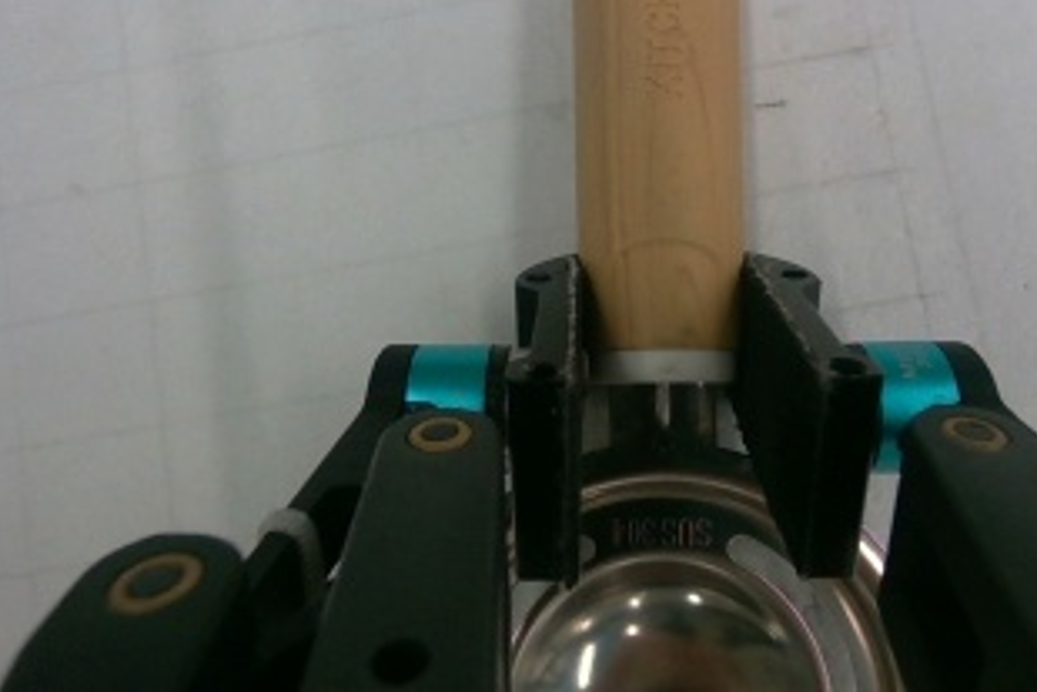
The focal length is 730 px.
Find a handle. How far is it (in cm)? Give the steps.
Location: (657, 105)
Endpoints: (575, 122), (742, 119)
Size in the image = sqrt((742 - 575)^2 + (122 - 119)^2) = 167 px
True size ≈ 2.1 cm
Depth = focal length * true size / size in the image = 730 * 2.1 / 167 = 9.2 cm
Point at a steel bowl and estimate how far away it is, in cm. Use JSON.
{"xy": [680, 606], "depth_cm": 8.3}
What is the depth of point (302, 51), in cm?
11.7
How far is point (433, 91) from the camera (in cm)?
11.4
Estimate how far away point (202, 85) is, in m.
0.118
